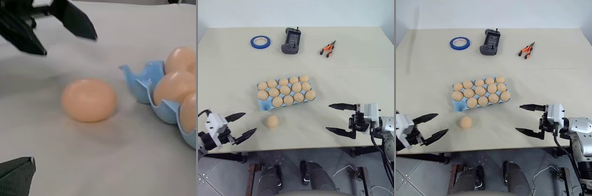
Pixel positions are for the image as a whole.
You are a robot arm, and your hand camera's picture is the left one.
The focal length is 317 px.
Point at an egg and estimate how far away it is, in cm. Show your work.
Location: (90, 99)
Opposite edges: (61, 100), (117, 100)
Apparent size = 117 - 61 = 56 px
Real size ≈ 5.1 cm
Depth = focal length · real size / apparent size = 317 · 5.1 / 56 = 28.9 cm
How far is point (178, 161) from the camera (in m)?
0.268
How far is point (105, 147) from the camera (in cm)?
27.5
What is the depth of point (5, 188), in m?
0.078
